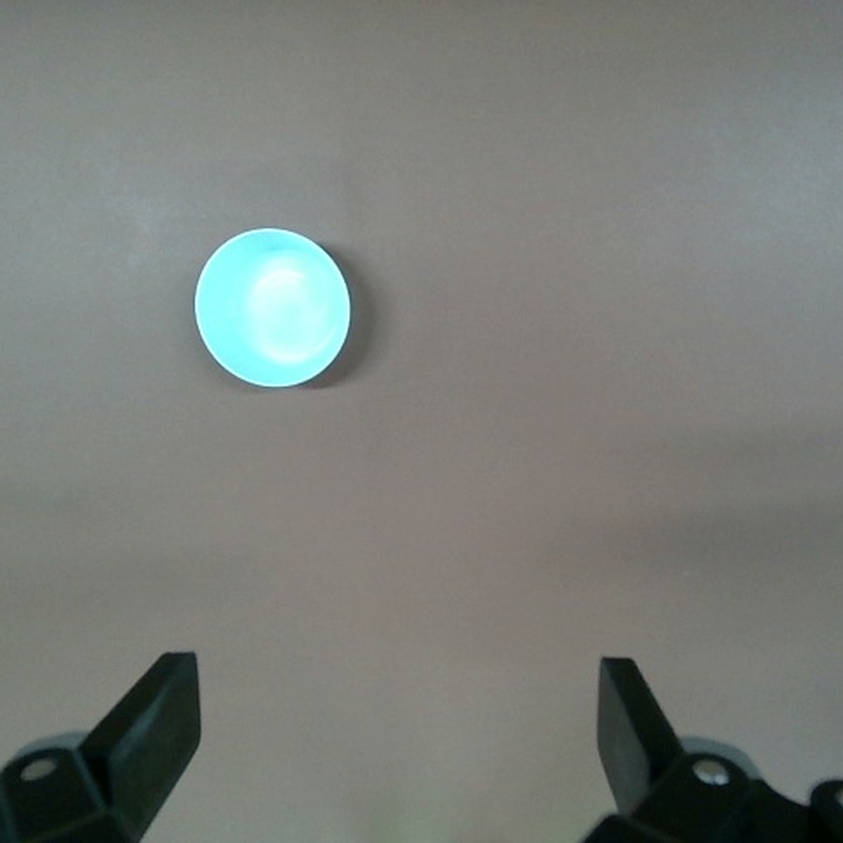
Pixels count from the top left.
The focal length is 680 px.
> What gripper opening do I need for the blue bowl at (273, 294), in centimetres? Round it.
About 12 cm, judging by the image.
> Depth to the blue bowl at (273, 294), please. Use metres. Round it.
Roughly 0.55 m.
